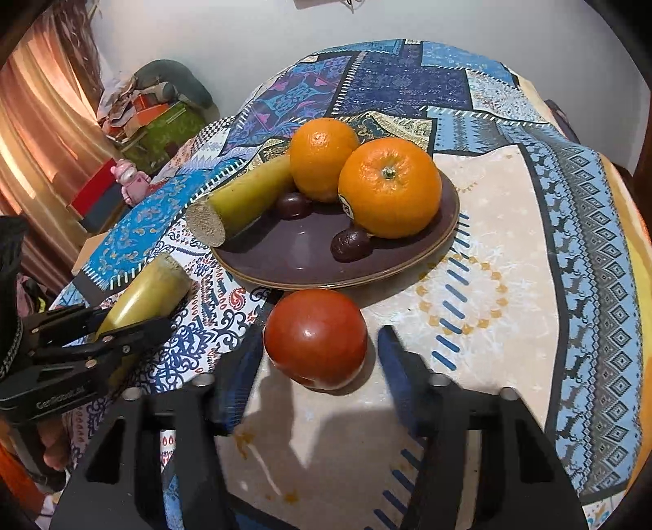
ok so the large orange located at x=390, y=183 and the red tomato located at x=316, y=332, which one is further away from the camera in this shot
the large orange

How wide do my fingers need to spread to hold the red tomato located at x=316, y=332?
~4.2 cm

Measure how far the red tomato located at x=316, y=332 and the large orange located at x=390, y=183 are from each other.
~8.6 cm

